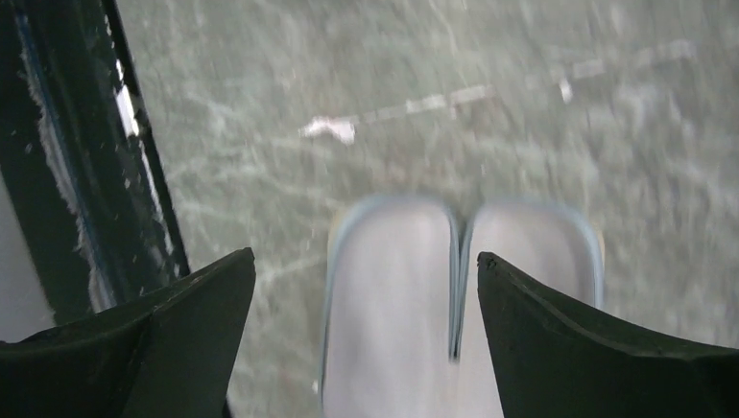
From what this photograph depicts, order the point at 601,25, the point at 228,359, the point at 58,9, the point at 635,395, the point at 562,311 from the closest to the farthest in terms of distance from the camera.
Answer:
the point at 635,395
the point at 562,311
the point at 228,359
the point at 601,25
the point at 58,9

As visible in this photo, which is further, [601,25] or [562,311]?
[601,25]

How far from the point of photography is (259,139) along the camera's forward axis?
0.263 metres

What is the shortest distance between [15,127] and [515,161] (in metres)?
0.336

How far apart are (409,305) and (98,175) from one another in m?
0.231

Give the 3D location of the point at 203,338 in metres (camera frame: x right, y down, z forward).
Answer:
(-0.043, 0.034, 0.109)

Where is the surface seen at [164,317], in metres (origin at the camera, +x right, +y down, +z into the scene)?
(-0.044, 0.023, 0.089)

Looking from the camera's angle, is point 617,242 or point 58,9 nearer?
point 617,242

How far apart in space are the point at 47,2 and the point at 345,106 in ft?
0.687

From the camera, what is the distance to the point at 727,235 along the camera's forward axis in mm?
219

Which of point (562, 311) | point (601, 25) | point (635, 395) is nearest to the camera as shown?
point (635, 395)

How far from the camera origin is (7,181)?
0.997 feet

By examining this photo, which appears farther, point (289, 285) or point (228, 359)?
point (289, 285)

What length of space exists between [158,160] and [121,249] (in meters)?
0.073

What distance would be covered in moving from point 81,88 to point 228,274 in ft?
0.779

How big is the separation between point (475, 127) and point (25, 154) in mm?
309

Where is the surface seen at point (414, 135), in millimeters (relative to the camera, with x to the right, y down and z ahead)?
(26, -43, 244)

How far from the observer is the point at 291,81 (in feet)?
0.827

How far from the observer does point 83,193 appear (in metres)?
0.296

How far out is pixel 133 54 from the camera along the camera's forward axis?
270 millimetres

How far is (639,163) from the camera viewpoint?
0.727 feet

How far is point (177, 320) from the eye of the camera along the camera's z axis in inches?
3.74

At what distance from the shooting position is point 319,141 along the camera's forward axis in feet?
0.839
